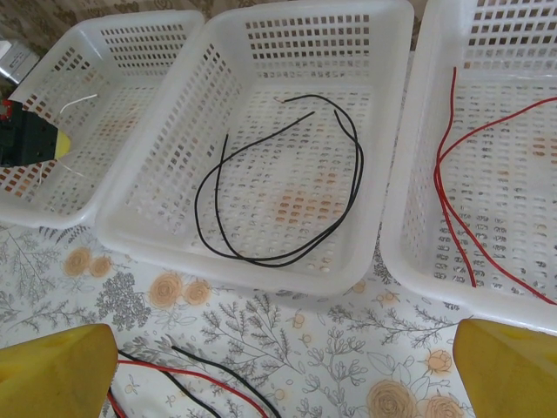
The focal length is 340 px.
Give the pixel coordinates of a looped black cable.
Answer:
(358, 171)

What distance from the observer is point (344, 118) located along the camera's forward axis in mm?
439

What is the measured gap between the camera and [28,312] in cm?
42.5

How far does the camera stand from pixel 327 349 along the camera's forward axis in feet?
1.039

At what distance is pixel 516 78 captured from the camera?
0.399m

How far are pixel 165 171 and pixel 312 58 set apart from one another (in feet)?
0.812

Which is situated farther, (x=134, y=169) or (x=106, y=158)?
(x=106, y=158)

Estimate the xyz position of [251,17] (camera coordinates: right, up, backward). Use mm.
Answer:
(-39, 250, -441)

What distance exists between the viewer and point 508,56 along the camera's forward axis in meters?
0.391

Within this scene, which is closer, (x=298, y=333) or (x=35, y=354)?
(x=35, y=354)

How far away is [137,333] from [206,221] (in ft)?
0.477

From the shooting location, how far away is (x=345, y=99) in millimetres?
455

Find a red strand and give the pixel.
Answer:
[193,374]

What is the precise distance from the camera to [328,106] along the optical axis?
45.7 cm

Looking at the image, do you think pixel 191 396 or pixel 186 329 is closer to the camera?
pixel 191 396

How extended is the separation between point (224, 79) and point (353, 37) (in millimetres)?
179

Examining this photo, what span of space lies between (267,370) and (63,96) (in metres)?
0.517

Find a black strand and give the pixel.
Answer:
[232, 372]

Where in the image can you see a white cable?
(75, 102)

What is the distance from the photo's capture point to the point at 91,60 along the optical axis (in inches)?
22.37

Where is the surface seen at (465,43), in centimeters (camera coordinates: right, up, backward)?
(21.5, 19.3, -39.3)
